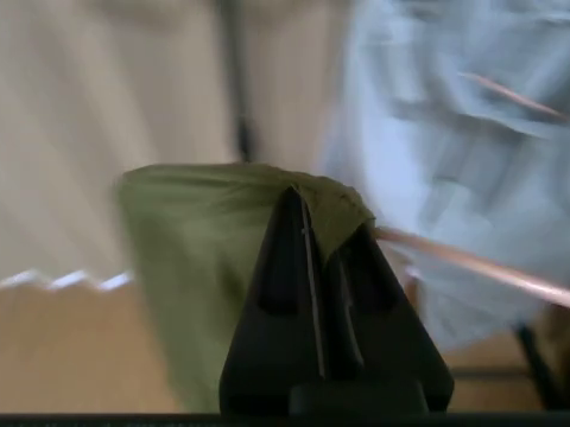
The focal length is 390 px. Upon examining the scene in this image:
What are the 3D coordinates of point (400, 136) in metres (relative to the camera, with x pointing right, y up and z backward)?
(0.202, 0.134, -0.673)

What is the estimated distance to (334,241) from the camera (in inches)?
4.19

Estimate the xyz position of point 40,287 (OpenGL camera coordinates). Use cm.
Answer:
(-91.7, -27.9, -145.6)

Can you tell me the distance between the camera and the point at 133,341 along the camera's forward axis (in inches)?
51.77

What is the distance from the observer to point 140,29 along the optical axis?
70.3 cm

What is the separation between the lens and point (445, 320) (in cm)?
80.4

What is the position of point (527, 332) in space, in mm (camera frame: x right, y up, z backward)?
(752, -369, -1194)

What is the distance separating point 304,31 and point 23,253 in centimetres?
119.4

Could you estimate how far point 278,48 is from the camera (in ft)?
2.471

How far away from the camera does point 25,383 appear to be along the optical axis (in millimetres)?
1244

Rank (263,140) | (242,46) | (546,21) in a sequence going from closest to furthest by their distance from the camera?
(546,21) → (242,46) → (263,140)

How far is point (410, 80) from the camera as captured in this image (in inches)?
22.46

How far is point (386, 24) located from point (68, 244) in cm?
115.9

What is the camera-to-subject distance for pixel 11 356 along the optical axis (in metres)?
1.302

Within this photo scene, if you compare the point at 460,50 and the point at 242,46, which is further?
the point at 242,46

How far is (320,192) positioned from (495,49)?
0.483m

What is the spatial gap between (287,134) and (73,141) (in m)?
0.509

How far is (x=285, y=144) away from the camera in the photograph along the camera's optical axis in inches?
37.03

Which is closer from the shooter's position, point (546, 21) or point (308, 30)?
point (546, 21)

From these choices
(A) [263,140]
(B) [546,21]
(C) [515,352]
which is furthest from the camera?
(C) [515,352]

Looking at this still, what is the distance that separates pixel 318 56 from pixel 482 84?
0.316 m

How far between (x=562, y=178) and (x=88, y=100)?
86.8 centimetres

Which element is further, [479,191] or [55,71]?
[55,71]
